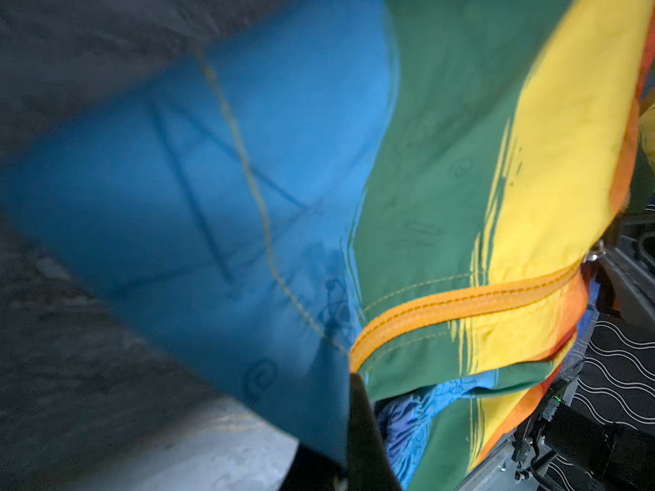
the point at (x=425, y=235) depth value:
0.089 metres
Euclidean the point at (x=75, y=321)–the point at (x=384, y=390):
0.112 metres
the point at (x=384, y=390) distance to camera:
0.127 metres
